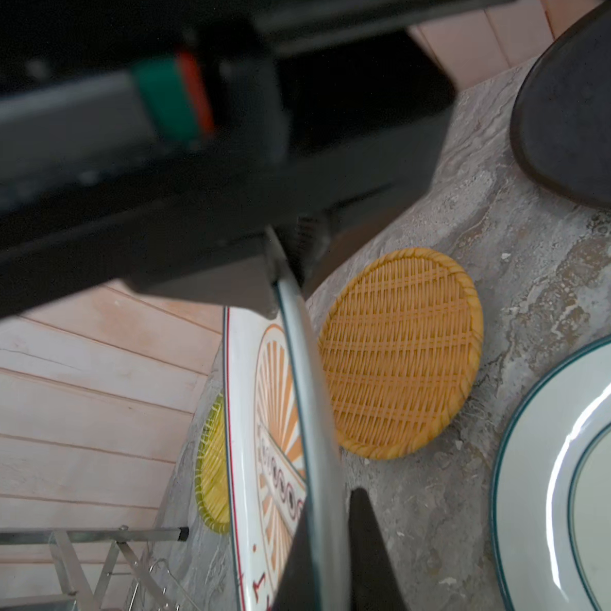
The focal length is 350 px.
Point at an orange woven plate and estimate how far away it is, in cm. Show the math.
Location: (403, 331)
Opposite edges: (386, 255), (423, 445)
Apparent size = √((423 - 386)² + (445 - 255)²) = 194 px
True size ≈ 16.9 cm
Depth = focal length · true size / apparent size = 350 · 16.9 / 194 = 30.5 cm
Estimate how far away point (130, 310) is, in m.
0.53
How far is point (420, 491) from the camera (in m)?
0.26
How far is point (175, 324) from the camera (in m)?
0.57
